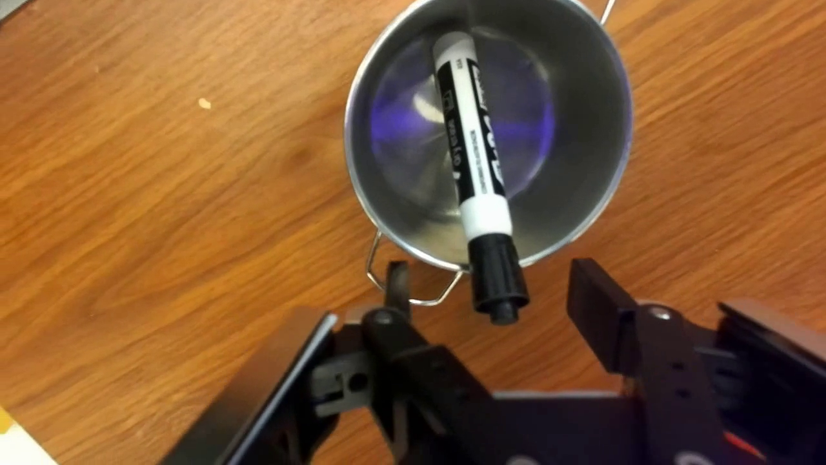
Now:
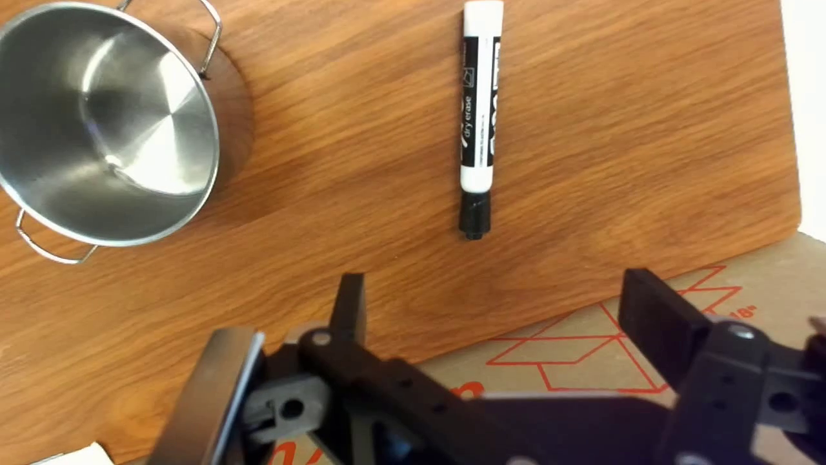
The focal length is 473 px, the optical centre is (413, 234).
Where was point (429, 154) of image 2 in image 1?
[755, 119]
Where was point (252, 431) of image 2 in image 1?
on the gripper
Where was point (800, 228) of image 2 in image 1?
out of view
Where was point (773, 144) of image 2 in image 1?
out of view
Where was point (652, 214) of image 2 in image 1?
out of view
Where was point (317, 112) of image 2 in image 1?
hidden
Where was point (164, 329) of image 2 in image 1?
hidden
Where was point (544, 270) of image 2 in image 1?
out of view
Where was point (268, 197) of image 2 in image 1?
hidden
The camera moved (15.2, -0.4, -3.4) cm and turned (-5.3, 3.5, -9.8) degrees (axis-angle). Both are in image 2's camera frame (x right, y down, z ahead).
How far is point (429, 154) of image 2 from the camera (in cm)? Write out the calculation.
Match in image 1: (755, 119)
Lens distortion: small
Corrected for the turn = (755, 119) rotated by (5.3, -3.5, 9.8) degrees = (737, 135)
Parallax in x = 737 - 429 = 308 px
Pixels from centre = 737 - 413 = 324 px
Depth = (focal length × move right - pixels from centre × move ahead) / parallax = (473 × 15.2 - 324 × (-3.4)) / 308 = (7189.6 - (-1101.6)) / 308 = 8291.2 / 308 = 26.9 cm
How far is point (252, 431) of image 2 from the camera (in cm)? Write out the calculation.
Match in image 1: it moves with the camera, so can't triangulate
Estimated depth ≈ 8.6 cm
